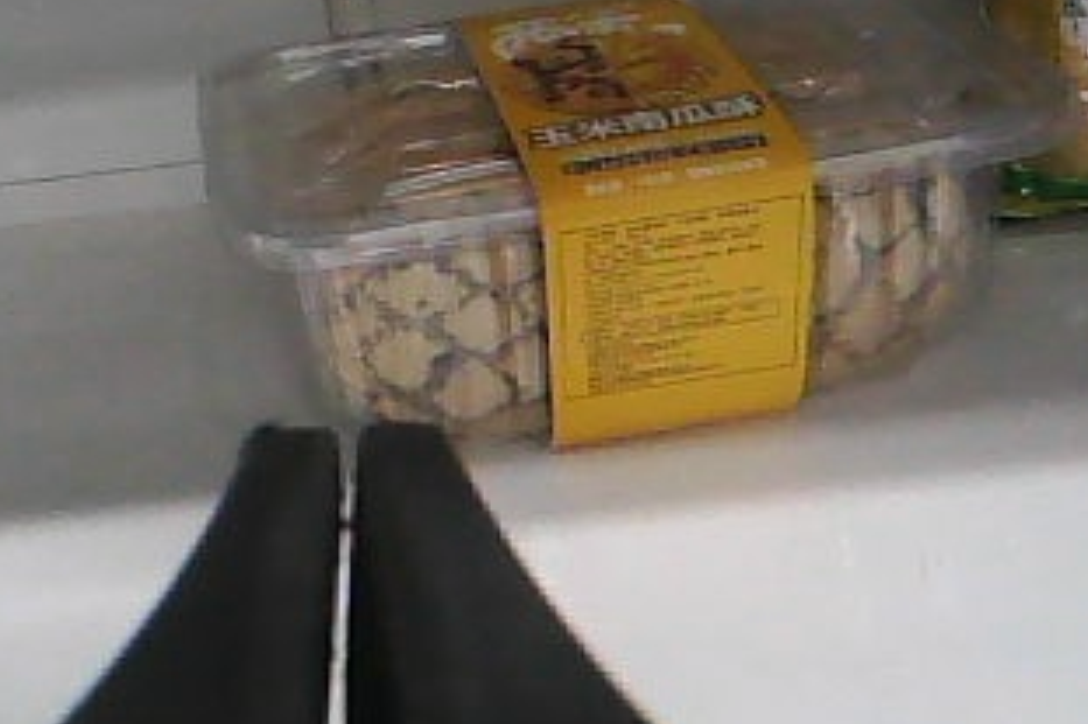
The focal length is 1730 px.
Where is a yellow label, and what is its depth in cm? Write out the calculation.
Location: (613, 215)
Edges: (539, 234), (813, 174)
Apparent span = √((813 − 539)² + (234 − 174)²) = 280 px
Real span ≈ 7.4 cm
Depth = focal length × real span ÷ apparent span = 1730 × 7.4 ÷ 280 = 45.7 cm
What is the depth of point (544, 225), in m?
0.454
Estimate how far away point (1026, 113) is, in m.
0.472
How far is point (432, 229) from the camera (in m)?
0.460
